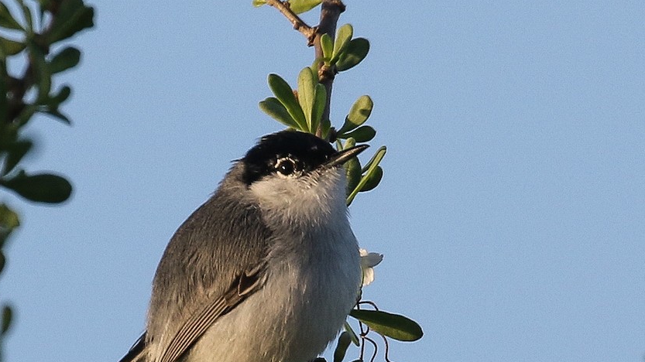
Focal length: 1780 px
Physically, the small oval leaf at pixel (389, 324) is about 0.014 meters in length.
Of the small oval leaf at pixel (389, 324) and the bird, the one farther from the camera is the bird.
